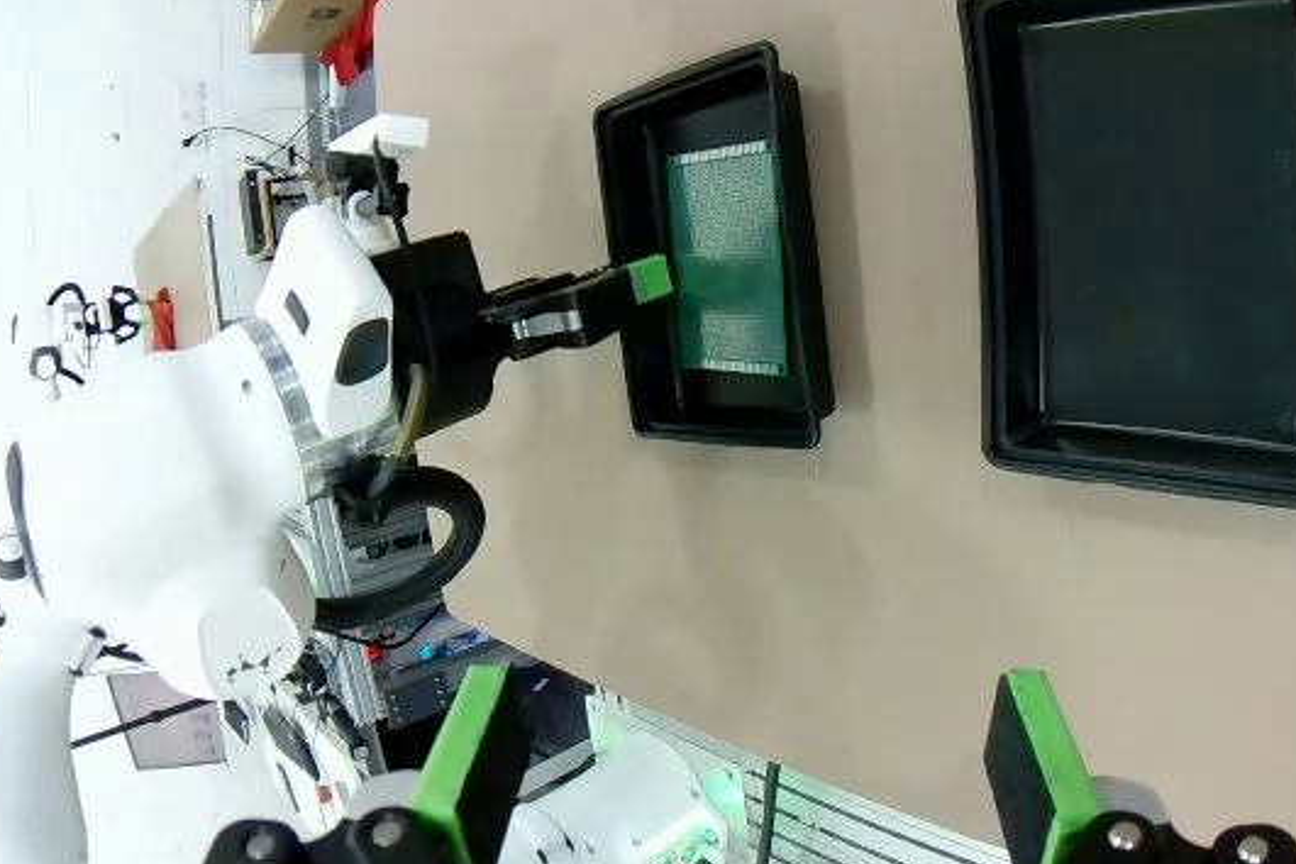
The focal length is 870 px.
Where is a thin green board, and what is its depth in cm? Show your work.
Position in the image: (726, 213)
Edge pixels: (720, 146), (735, 371)
Size in pixels = sqrt((735 - 720)^2 + (371 - 146)^2) = 225 px
Actual size: about 12.0 cm
Distance from the camera = focal length * actual size / size in pixels = 870 * 12.0 / 225 = 46.4 cm
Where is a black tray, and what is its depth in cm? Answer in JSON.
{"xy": [1153, 91], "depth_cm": 28.4}
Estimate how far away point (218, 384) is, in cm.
30.7
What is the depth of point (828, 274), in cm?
41.1
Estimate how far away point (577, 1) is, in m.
0.497
